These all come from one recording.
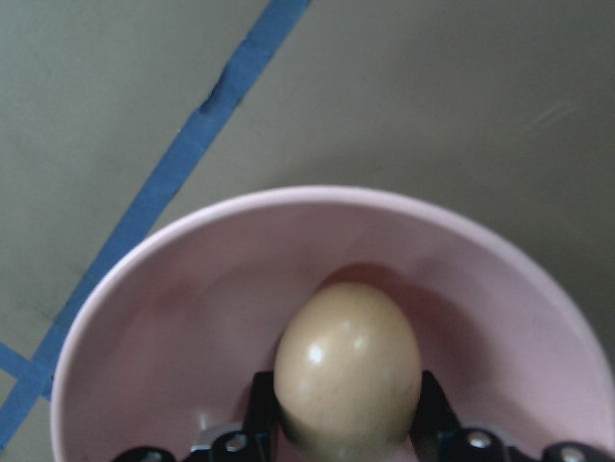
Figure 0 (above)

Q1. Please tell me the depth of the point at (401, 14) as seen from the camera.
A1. It's 13.6cm away.

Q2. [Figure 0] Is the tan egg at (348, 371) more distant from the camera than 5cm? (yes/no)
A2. yes

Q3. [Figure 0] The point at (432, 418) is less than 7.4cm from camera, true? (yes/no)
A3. no

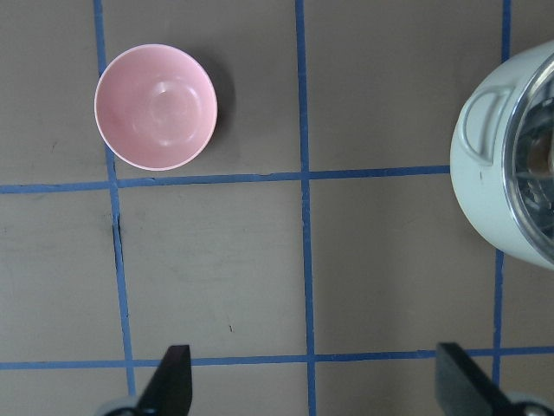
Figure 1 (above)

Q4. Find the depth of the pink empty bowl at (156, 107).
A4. Somewhere near 48.1cm.

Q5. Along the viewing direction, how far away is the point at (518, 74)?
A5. The depth is 36.3cm.

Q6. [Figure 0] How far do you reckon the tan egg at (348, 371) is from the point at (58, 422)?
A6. 7.4cm

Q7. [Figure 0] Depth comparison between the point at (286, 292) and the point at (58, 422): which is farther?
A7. the point at (286, 292)

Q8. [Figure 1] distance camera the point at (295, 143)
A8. That's 49.0cm.

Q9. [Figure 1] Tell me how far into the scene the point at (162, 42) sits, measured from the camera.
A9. About 48.0cm from the camera.

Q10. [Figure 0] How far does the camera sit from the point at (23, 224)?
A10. Roughly 16.3cm.

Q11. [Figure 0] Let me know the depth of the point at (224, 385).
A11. The point at (224, 385) sits about 16.0cm away.

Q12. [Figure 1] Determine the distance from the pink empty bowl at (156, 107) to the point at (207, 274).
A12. About 21.6cm.

